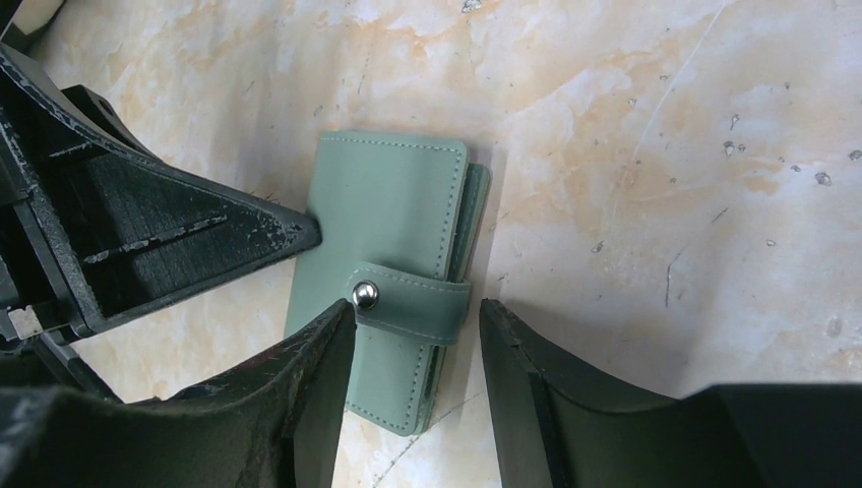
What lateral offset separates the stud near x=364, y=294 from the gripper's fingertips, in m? Left 0.020 metres.
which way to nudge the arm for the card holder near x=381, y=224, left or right Left.
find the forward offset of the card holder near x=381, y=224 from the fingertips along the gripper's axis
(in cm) Approximately 3.1 centimetres.
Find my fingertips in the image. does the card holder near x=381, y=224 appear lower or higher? Higher.
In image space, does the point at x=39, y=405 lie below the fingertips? Yes.
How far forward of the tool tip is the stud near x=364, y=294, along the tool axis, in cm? Approximately 0.7 centimetres.
